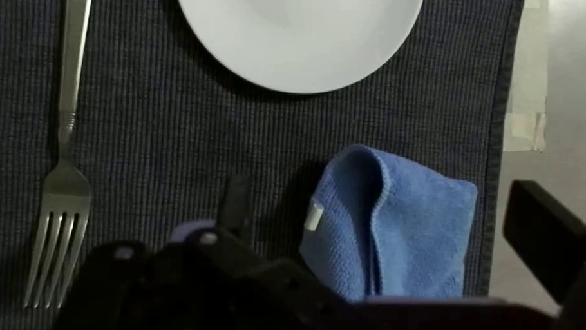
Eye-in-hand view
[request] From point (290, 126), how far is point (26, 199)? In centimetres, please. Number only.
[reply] 15.0
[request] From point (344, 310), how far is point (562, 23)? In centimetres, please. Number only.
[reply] 28.3
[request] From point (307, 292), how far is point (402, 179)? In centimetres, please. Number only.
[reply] 15.4
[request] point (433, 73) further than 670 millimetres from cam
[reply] No
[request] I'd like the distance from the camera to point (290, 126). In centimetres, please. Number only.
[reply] 27.1
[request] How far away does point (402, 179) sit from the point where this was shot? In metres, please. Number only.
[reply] 0.233
